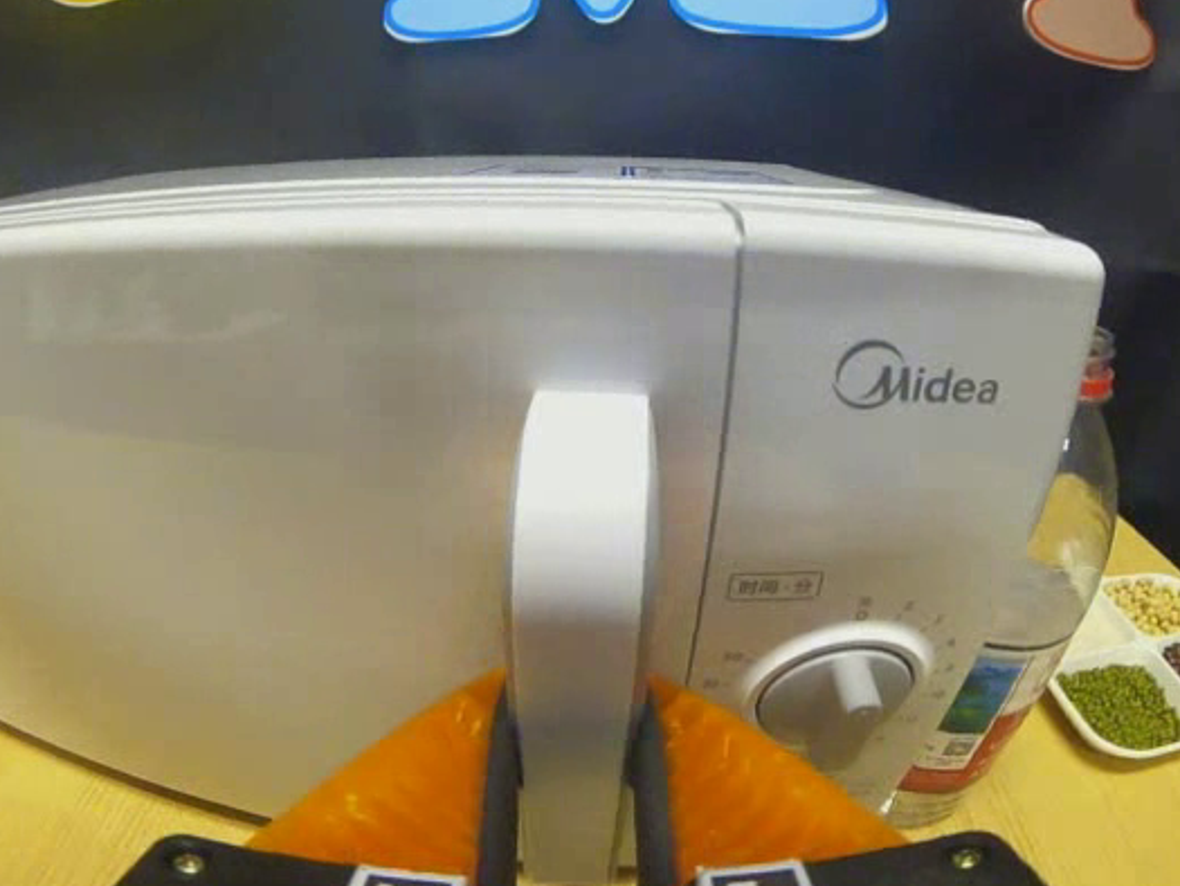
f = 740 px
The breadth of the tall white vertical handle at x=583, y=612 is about 1.9 cm.
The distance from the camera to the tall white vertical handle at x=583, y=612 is 10.0 cm.
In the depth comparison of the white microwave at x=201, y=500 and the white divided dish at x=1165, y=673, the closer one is the white microwave.
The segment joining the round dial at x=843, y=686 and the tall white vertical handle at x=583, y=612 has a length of 6.6 cm.
